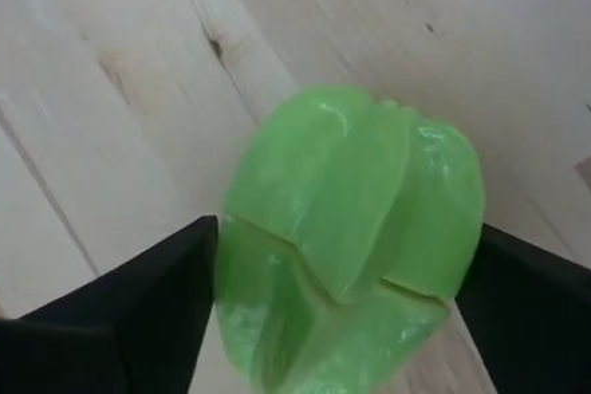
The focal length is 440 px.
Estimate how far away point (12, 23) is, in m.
0.14
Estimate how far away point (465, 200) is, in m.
0.09
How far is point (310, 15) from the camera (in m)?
0.11
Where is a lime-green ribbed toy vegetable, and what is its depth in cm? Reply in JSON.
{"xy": [350, 237], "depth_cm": 8.6}
